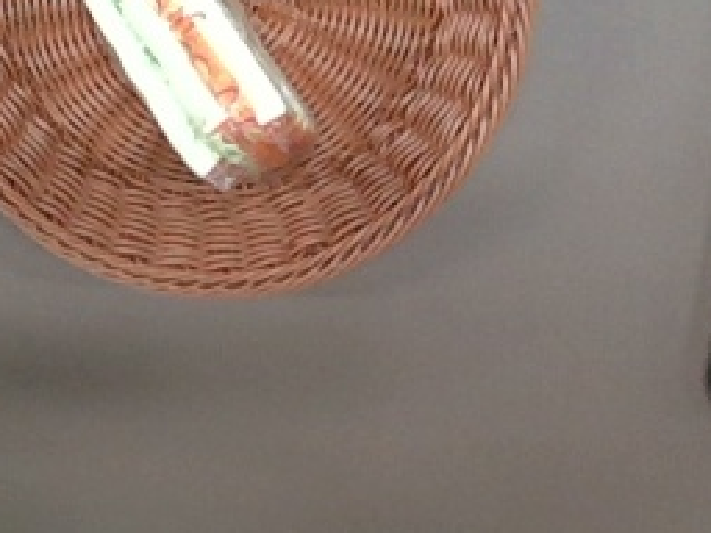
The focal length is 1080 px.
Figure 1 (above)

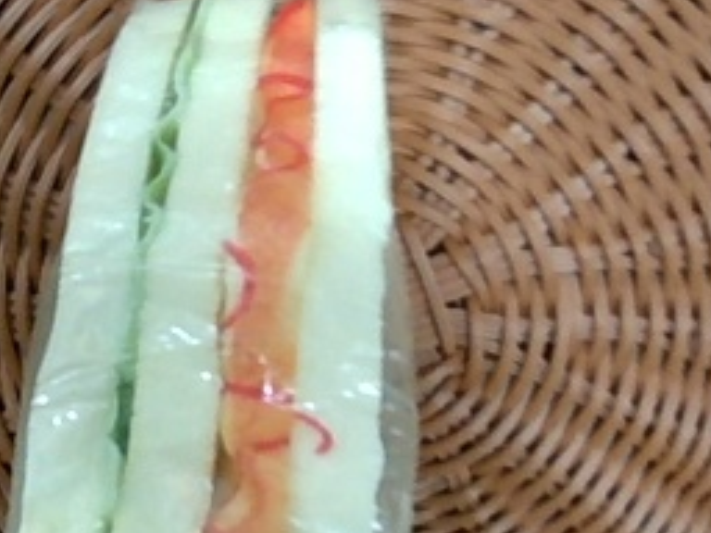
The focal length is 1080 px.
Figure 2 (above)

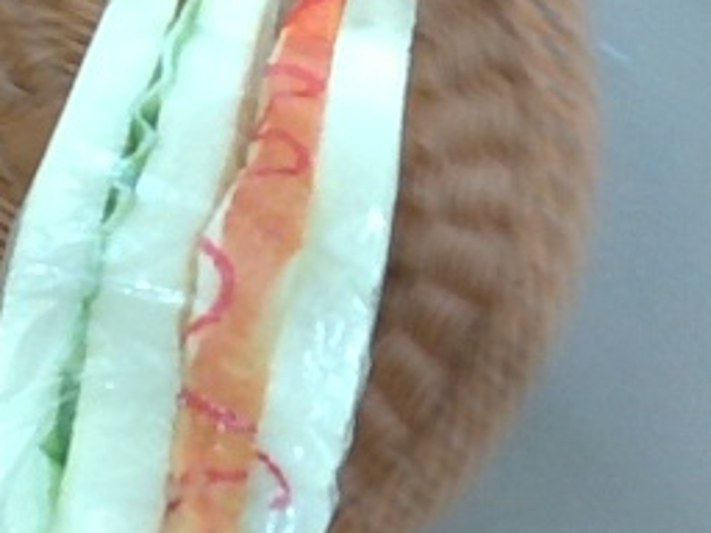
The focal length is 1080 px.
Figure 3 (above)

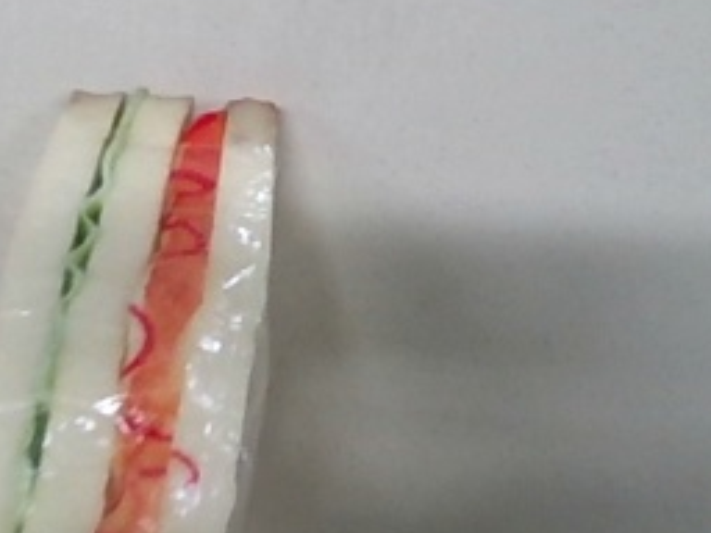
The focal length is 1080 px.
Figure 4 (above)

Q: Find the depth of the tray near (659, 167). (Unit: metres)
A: About 0.244 m.
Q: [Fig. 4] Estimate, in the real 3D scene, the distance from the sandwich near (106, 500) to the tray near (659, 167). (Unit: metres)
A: About 0.145 m.
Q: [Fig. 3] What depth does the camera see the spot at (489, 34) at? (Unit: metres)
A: The depth is 0.282 m.
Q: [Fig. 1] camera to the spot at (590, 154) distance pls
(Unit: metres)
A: Roughly 0.595 m from the viewpoint.
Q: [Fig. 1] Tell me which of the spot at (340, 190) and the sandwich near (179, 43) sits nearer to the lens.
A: Going with the sandwich near (179, 43).
